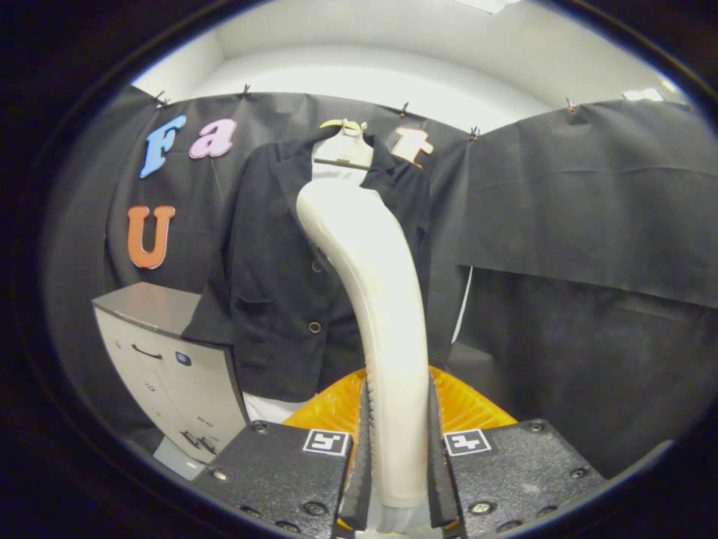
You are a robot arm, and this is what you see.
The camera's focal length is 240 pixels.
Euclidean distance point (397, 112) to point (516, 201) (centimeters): 69.4
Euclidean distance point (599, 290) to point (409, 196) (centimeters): 56.3
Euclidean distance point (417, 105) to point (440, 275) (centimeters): 94.8
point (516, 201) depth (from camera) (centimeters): 65.3
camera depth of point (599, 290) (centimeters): 37.8
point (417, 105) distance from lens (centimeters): 86.1
